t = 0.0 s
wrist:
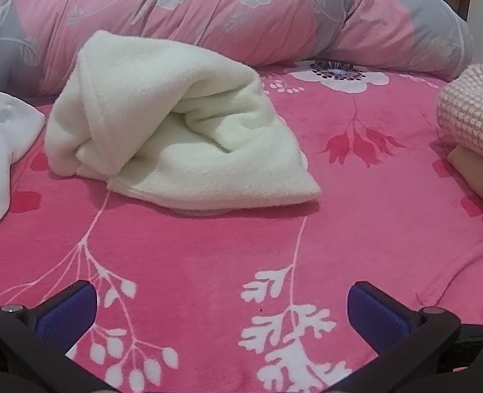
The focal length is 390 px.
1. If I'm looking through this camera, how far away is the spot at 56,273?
That's 13.0 inches.
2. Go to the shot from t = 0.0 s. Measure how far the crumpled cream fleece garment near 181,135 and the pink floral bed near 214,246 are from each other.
It's about 5.6 inches.
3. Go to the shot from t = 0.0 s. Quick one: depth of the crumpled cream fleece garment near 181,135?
That's 17.5 inches.
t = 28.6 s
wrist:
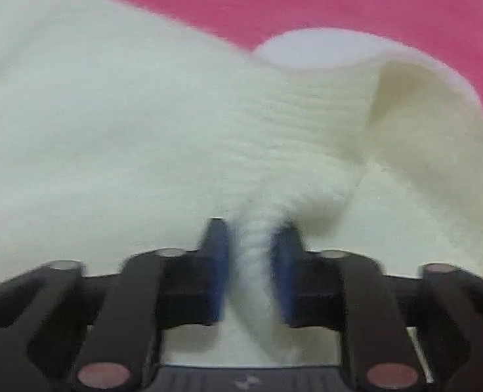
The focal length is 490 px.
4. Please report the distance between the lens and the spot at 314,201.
The camera is 5.6 inches from the spot at 314,201.
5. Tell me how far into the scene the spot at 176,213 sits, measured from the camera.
Around 5.3 inches.
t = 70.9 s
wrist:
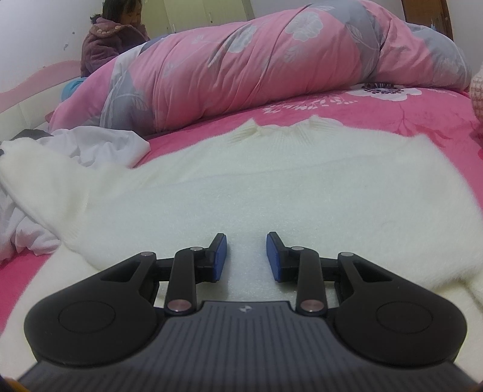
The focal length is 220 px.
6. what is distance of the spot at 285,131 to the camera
12.6 inches, roughly.
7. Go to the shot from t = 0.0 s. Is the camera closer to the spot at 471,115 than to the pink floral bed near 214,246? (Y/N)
N
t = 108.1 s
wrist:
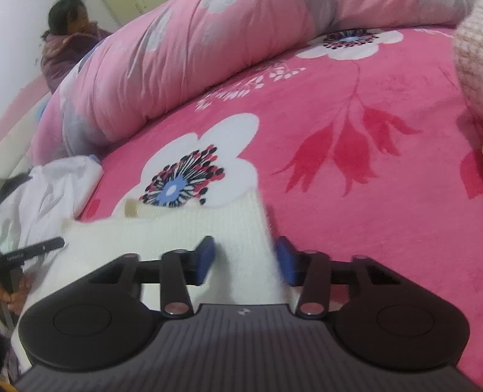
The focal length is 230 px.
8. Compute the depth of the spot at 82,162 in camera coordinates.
Roughly 17.6 inches from the viewpoint.
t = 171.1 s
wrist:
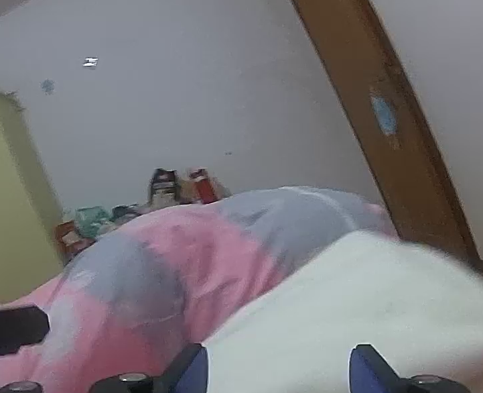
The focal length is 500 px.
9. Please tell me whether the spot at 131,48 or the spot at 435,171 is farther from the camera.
That's the spot at 131,48.
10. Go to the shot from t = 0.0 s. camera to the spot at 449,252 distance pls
Its depth is about 14.8 inches.
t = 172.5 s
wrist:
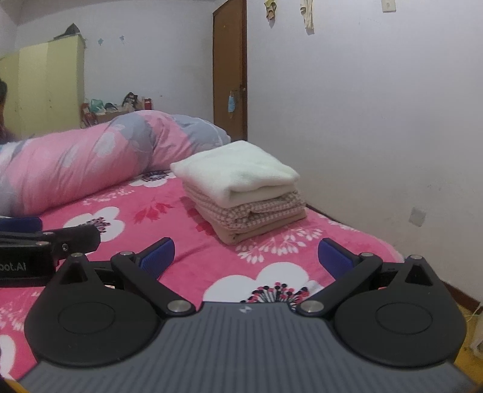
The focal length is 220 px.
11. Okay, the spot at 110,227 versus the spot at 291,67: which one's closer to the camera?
The spot at 110,227 is the nearer one.
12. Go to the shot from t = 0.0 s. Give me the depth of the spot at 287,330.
It's 11.6 inches away.
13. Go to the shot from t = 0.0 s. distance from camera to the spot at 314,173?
Roughly 19.3 inches.
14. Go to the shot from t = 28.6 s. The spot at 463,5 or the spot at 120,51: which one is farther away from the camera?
The farther one is the spot at 463,5.
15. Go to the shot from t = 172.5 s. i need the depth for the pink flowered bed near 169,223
The depth is 23.2 inches.
